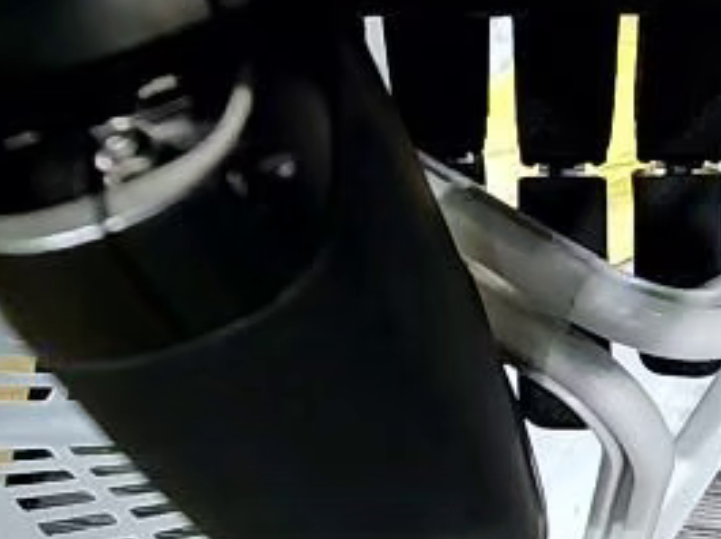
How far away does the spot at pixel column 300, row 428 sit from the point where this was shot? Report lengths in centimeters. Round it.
7 centimeters.
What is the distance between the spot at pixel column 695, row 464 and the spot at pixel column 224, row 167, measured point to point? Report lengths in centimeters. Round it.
21 centimeters.
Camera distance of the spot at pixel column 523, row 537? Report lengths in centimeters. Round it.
9 centimeters.
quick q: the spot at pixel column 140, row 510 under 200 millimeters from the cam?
No.
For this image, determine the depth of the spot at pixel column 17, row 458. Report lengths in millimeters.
366 millimeters.
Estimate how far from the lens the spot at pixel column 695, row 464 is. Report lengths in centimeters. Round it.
23 centimeters.
